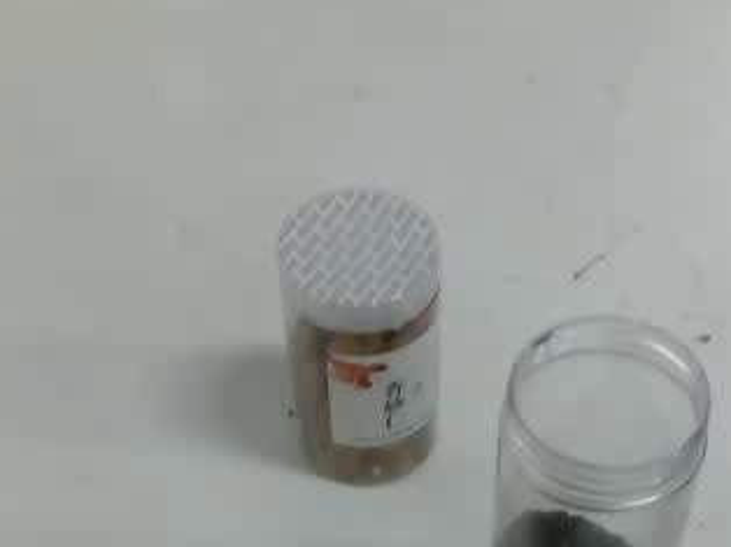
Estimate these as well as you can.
Q1. If the image is split into two equal columns numbered 0 and 1 from the right, which holds the jar at (606,410), column 1 or column 0?
A1. column 0

Q2. Seen from in front of a backlit sign showing this photo, does the patterned silvery lid at (357,252) appear to the left or right of the jar at (606,410)?
A2. left

